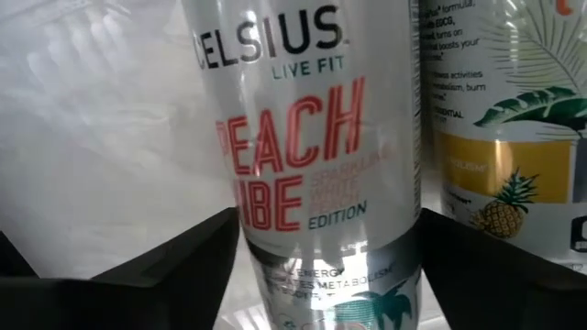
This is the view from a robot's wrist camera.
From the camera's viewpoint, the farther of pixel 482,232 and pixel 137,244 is pixel 137,244.
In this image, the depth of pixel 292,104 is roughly 0.069 meters.
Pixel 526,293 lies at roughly 0.059 meters from the camera.
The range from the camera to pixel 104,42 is 0.092 meters.
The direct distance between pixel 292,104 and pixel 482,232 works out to 0.067 meters.
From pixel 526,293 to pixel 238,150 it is 0.070 meters.
